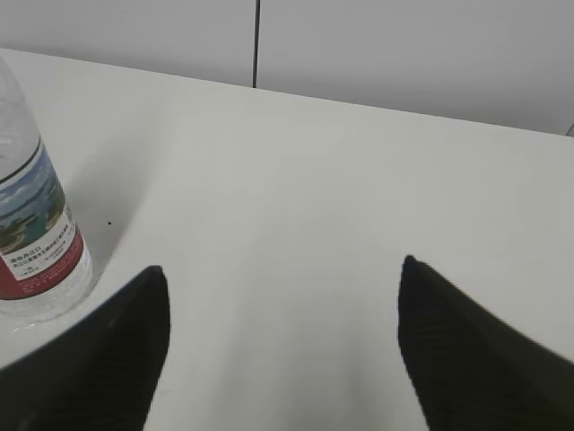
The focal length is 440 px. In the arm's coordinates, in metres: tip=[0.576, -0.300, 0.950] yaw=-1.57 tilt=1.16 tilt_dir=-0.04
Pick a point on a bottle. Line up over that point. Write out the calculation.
Bottle: at (35, 243)
Going straight down, the gripper lands: below the picture
Gap right in the picture ~ -0.116 m
Gap up in the picture ~ 0.075 m
Picture right, in the arm's axes = (cos(yaw), sin(yaw)) = (cos(-1.57), sin(-1.57)) = (0.001, -1.000)
Picture up, in the arm's axes = (-sin(yaw), cos(yaw)) = (1.000, 0.001)
Move = gap right * picture right + gap up * picture up = -0.116 * (0.001, -1.000) + 0.075 * (1.000, 0.001) = (0.075, 0.116) m
Target = tip + move = (0.576, -0.300) + (0.075, 0.116) = (0.651, -0.184) m
Distance to move = sqrt(0.075**2 + 0.116**2) = 0.138 m
Lined up before moving (within 0.02 m)? 0.138 >= 0.02, so no
